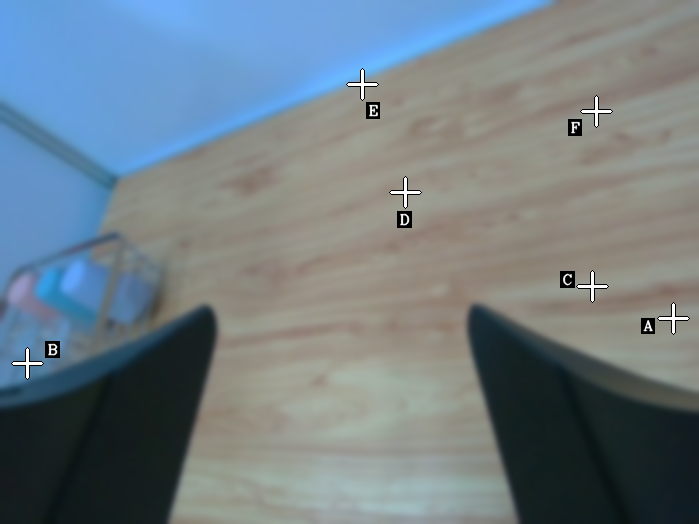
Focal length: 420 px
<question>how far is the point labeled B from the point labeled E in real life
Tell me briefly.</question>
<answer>Approximately 27.3 inches.</answer>
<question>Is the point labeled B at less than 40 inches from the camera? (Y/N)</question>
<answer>Y</answer>
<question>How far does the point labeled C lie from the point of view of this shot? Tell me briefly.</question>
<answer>Around 15.9 inches.</answer>
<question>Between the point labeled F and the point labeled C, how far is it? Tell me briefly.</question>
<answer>About 8.6 inches, straight-line.</answer>
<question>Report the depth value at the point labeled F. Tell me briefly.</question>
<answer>About 19.0 inches from the camera.</answer>
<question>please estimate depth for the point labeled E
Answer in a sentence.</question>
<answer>That's 27.9 inches.</answer>
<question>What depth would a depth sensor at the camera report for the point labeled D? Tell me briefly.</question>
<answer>22.2 inches.</answer>
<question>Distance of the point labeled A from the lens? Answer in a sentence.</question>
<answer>I'd estimate 14.3 inches.</answer>
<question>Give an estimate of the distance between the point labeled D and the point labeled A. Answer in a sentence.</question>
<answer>They're about 12.6 inches apart.</answer>
